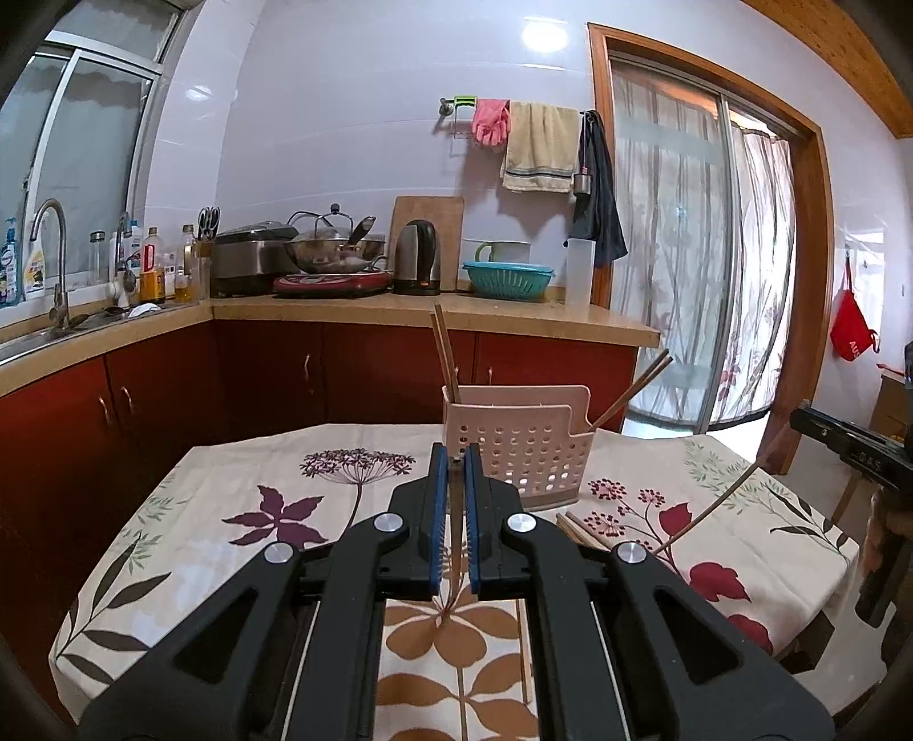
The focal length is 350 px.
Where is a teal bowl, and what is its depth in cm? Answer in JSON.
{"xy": [512, 281], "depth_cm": 99.1}
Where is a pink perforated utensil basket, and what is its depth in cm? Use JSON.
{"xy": [534, 441], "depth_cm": 37.7}
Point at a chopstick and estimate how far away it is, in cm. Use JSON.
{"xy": [661, 363], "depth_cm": 34.4}
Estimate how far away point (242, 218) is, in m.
1.264
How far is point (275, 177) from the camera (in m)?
1.207
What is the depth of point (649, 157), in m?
1.238
